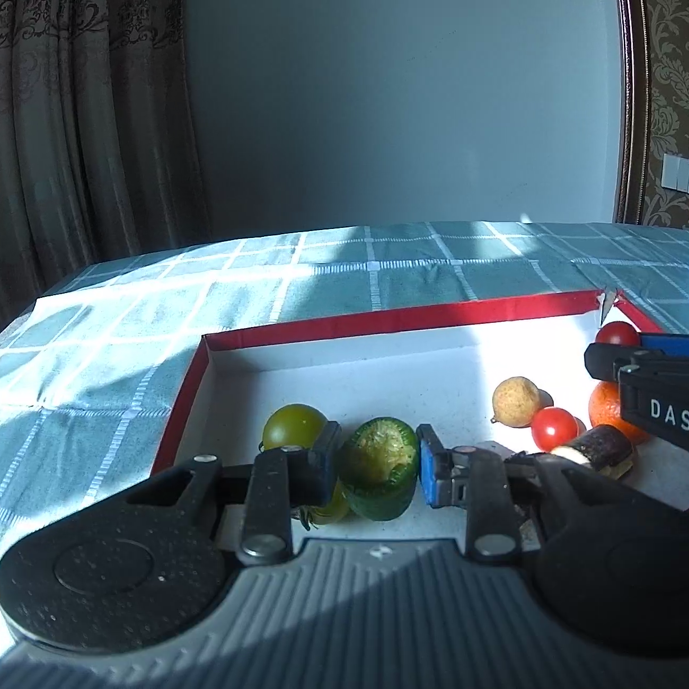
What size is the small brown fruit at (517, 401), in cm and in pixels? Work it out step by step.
Actual size ≈ 2.8 cm
Edge pixels: (516, 427), (518, 376)
Size in the image = √((518 − 516)² + (427 − 376)²) = 51 px
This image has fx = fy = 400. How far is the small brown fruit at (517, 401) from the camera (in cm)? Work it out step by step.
Depth = focal length × actual size ÷ size in the image = 400 × 2.8 ÷ 51 = 22.0 cm
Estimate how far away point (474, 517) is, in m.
0.070
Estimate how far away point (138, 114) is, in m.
0.810
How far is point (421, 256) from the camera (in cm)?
44.8
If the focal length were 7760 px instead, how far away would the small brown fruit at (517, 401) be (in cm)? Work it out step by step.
Depth = focal length × actual size ÷ size in the image = 7760 × 2.8 ÷ 51 = 426.0 cm
